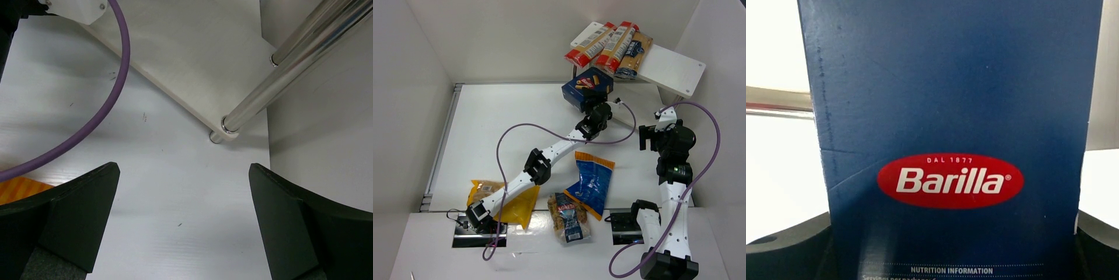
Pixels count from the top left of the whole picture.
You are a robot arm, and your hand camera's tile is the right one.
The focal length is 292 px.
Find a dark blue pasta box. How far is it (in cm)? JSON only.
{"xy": [951, 102], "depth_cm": 6.9}
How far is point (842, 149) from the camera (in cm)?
7.2
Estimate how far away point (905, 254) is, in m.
0.079
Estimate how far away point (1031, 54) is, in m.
0.067
